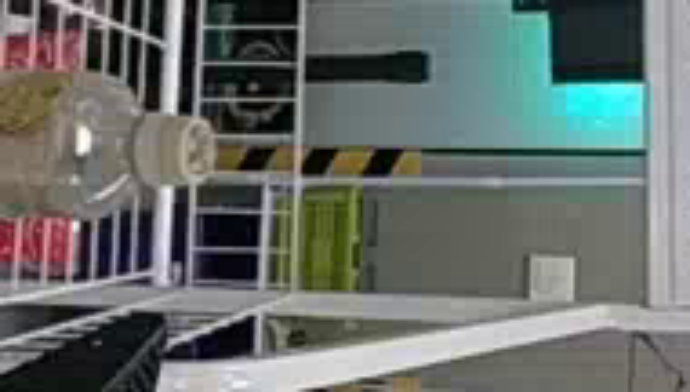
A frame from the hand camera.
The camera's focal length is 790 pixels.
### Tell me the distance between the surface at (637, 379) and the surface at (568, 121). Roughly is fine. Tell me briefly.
0.7 metres or so.

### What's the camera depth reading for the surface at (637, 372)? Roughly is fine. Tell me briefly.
Close to 2.0 metres.

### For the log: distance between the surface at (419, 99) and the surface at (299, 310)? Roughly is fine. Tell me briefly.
Estimated: 1.7 metres.

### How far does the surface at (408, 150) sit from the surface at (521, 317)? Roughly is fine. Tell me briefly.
Straight line: 1.8 metres.

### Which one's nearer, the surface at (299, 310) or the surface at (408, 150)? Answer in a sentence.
The surface at (299, 310) is closer.

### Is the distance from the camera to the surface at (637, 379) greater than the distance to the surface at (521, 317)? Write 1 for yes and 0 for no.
1

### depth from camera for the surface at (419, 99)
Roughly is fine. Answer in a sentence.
The camera is 2.2 metres from the surface at (419, 99).

